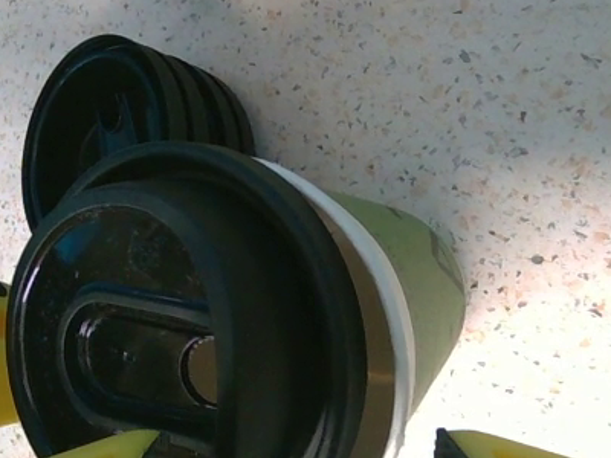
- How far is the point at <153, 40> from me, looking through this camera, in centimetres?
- Around 27.7 centimetres.
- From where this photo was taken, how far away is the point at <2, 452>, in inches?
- Around 13.6 inches.
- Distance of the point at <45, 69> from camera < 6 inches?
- No.
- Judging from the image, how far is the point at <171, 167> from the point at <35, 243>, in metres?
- Around 0.033 metres.
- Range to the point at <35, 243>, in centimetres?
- Around 12.4 centimetres.
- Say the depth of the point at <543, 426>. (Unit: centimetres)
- Around 20.3 centimetres.
